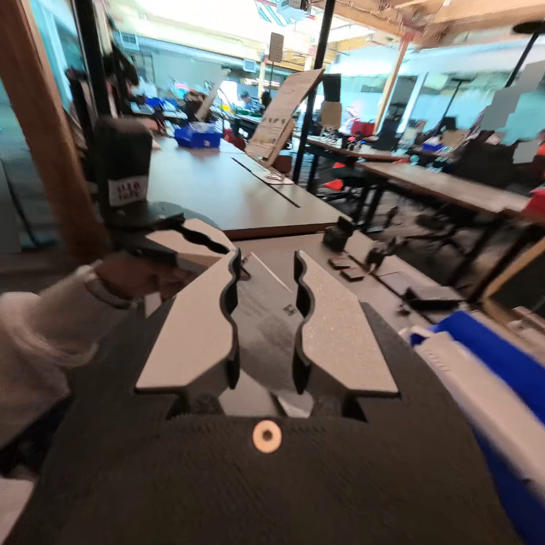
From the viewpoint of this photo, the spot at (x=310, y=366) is 7.0 cm away.
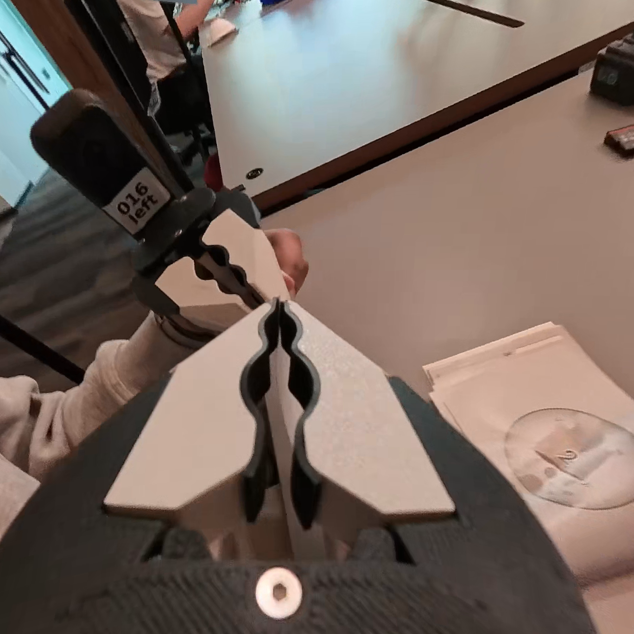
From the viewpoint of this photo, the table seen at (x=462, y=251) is 47.1 cm away.
